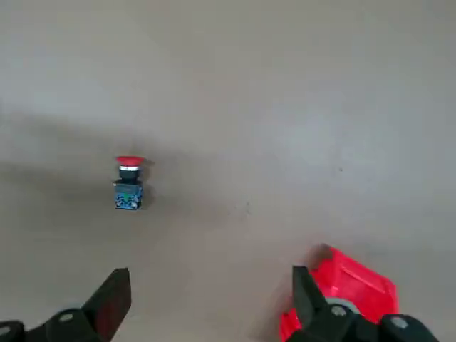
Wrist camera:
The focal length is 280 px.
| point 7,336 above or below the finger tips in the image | below |
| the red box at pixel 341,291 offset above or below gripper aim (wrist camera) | down by 15cm |
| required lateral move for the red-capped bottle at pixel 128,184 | left |
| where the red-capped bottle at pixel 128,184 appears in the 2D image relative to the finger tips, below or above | above |
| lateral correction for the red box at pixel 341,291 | right |
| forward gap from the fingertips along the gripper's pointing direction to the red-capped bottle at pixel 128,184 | 25cm |
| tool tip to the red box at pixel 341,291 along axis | 24cm |
